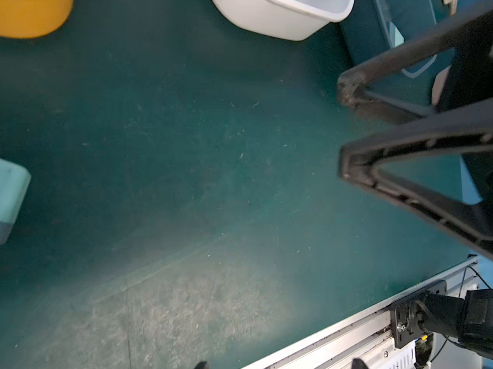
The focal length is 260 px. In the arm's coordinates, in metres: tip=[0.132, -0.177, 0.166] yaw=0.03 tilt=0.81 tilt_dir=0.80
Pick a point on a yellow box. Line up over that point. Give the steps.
Yellow box: at (11, 1)
Going straight down, the gripper lands at: (169, 286)
Error right in the image ≈ -0.092 m
Error up in the image ≈ 0.151 m
Image right, in the arm's axes = (cos(yaw), sin(yaw)) = (cos(0.03), sin(0.03)) = (1.000, 0.030)
Image up, in the arm's axes = (-sin(yaw), cos(yaw)) = (-0.030, 1.000)
Move = error right * image right + error up * image up = -0.092 * (1.000, 0.030) + 0.151 * (-0.030, 1.000) = (-0.097, 0.148) m
New position = tip + move = (0.132, -0.177) + (-0.097, 0.148) = (0.035, -0.029) m
Length of the move = sqrt((-0.097)^2 + 0.148^2) = 0.177 m
Lined up to begin with (within 0.02 m)? 0.177 >= 0.02, so no
